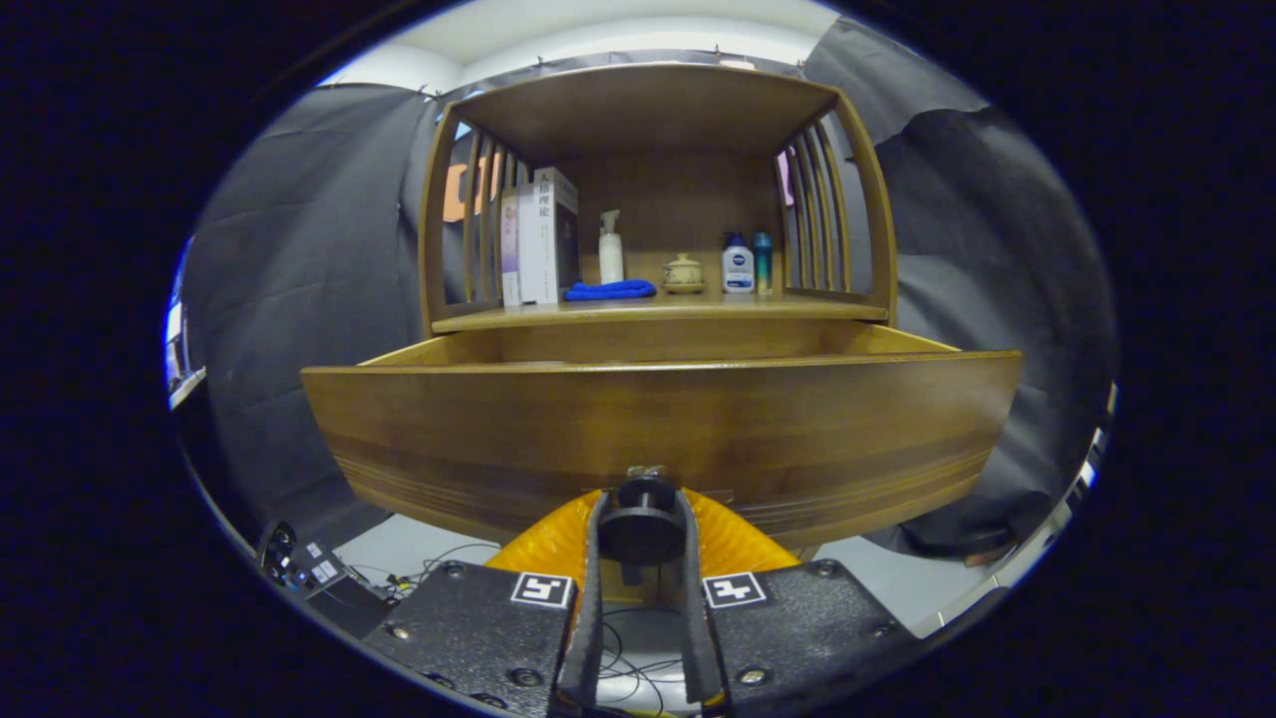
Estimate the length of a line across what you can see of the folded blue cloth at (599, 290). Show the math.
Physical size ~ 14.4 cm
Edge pixels: (565, 292), (656, 288)
Size in the image = sqrt((656 - 565)**2 + (292 - 288)**2) = 91 px
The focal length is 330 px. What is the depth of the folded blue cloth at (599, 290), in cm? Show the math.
Distance = focal length * physical size / size in the image = 330 * 14.4 / 91 = 52.2 cm
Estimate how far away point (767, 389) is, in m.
0.146
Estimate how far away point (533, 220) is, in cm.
44.6
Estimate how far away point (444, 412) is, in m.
0.151
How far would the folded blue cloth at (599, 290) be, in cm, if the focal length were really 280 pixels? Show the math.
Distance = focal length * physical size / size in the image = 280 * 14.4 / 91 = 44.3 cm
